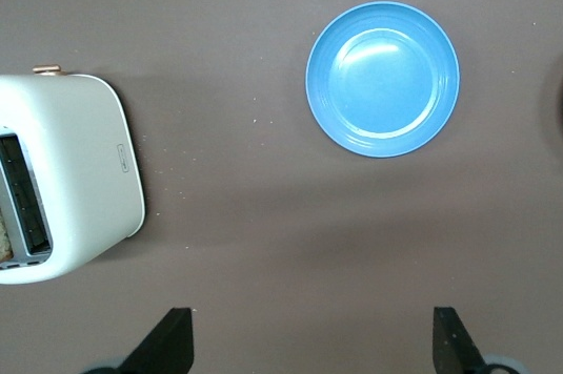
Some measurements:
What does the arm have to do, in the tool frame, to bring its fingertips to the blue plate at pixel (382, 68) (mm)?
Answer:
66 mm to the right, 152 mm up and 391 mm forward.
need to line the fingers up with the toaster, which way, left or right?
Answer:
Left.
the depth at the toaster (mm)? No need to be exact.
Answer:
Around 431 mm.
